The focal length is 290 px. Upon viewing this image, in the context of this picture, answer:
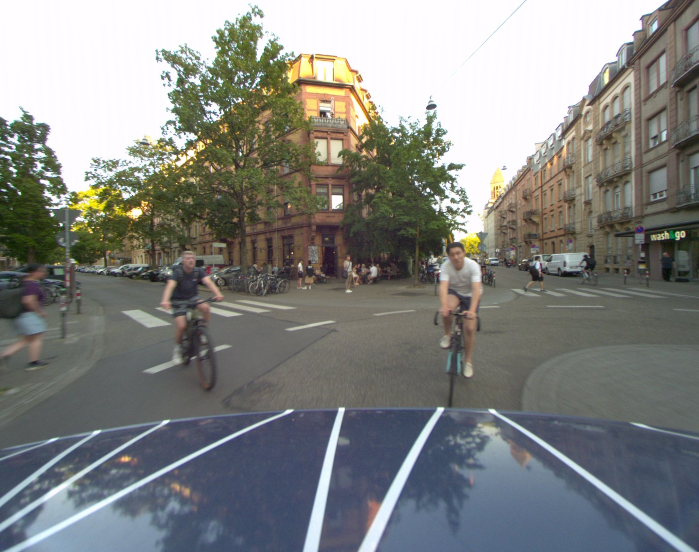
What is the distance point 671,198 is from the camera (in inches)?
700

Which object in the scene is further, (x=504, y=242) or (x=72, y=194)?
(x=504, y=242)

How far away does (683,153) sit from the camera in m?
16.8

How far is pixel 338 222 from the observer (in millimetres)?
20094

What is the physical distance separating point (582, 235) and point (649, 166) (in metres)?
11.3

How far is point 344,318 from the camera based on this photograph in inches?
347

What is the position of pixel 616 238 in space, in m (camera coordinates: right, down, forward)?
(21.50, -3.05, 24.27)

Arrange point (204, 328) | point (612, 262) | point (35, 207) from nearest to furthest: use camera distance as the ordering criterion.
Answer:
1. point (204, 328)
2. point (35, 207)
3. point (612, 262)

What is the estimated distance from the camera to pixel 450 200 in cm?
1535

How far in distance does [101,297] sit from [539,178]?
5215 cm

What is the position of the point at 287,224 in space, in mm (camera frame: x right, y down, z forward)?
(-5428, -4375, 24392)

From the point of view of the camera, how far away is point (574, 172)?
31.4 metres

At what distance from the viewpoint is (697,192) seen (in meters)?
16.7

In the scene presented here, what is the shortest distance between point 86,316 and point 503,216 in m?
75.9

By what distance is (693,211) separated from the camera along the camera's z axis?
54.0 feet

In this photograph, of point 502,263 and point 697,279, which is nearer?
point 697,279

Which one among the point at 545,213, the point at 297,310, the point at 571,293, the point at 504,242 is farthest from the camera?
the point at 504,242

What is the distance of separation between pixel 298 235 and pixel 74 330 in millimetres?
16837

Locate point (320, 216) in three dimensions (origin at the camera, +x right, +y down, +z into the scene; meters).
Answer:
(-2.33, -4.54, 22.05)

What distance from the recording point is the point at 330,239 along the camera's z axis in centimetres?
2427

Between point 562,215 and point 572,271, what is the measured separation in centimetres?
1567

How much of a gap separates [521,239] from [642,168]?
36709 mm

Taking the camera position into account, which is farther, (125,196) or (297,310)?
(125,196)
